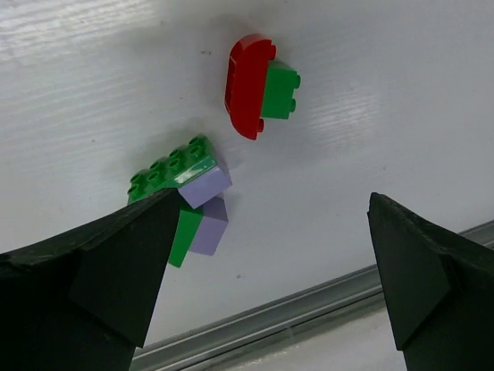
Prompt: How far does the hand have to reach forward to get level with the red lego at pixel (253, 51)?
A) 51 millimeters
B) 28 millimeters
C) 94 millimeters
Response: C)

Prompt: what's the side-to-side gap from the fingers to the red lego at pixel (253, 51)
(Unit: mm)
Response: left 14 millimeters

